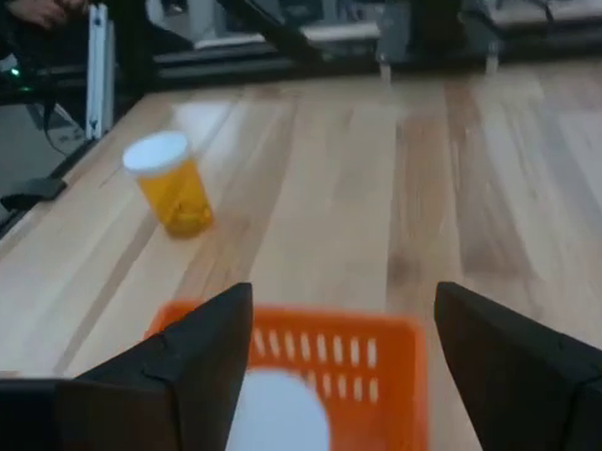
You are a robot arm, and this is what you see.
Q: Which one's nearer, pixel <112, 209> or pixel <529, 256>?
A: Pixel <529, 256>
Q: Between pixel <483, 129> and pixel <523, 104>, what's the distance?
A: Around 6 cm
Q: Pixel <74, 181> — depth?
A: Around 40 cm
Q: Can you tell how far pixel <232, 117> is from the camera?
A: Around 44 cm
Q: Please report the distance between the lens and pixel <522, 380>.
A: Around 7 cm
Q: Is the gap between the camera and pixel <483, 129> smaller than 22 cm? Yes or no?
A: No
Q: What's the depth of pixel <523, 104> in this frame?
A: Around 36 cm
